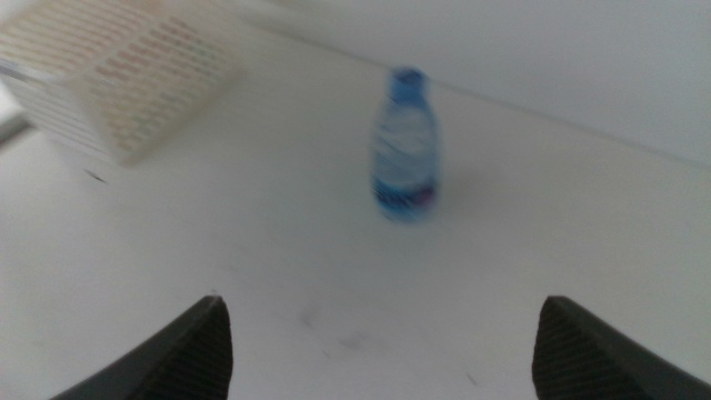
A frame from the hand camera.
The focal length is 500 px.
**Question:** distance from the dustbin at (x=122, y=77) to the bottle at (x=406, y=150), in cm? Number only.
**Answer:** 33.9

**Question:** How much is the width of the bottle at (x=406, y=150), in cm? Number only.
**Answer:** 6.2

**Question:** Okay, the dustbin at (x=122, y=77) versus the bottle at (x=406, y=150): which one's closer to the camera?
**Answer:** bottle

